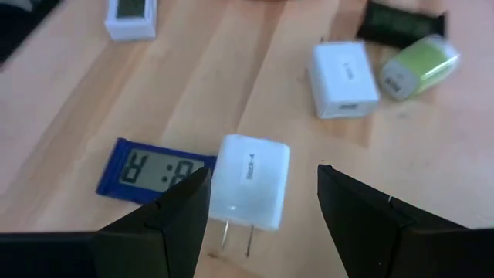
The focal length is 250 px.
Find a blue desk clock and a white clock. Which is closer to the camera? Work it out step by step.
Blue desk clock: at (151, 174), depth ≈ 14.7 cm
White clock: at (131, 18), depth ≈ 19.6 cm
Comparison: 14.7 < 19.6
Closer to the camera: blue desk clock
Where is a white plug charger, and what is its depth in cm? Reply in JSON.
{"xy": [252, 188], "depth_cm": 12.9}
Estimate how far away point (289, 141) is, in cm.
16.8
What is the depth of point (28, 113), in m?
0.177
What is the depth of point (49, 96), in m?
0.183
